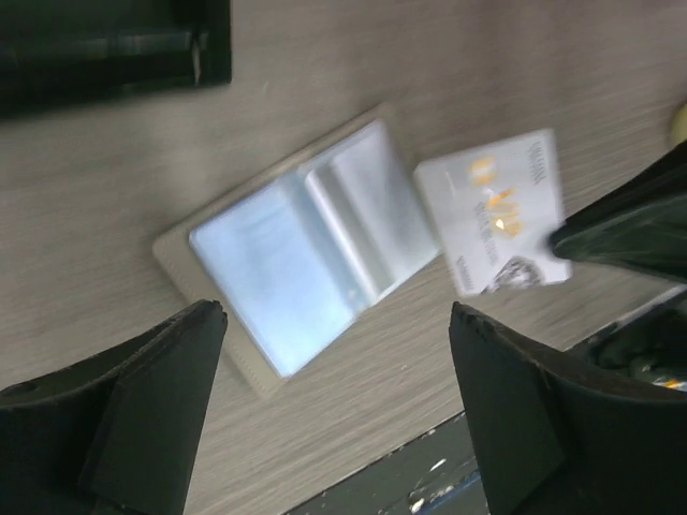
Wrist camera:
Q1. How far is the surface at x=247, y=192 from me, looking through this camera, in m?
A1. The range from the camera to the surface at x=247, y=192 is 0.229 metres.

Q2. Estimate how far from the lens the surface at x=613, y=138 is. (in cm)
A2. In this image, the depth of the surface at x=613, y=138 is roughly 35.5 centimetres.

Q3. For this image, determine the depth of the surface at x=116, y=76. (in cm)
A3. The surface at x=116, y=76 is at a depth of 16.3 centimetres.

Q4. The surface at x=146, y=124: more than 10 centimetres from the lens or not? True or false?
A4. true

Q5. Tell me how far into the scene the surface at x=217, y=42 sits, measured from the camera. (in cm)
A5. The estimated depth of the surface at x=217, y=42 from the camera is 17.3 centimetres.

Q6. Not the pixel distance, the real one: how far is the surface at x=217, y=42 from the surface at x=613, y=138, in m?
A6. Going straight from the surface at x=217, y=42 to the surface at x=613, y=138 covers 0.336 metres.

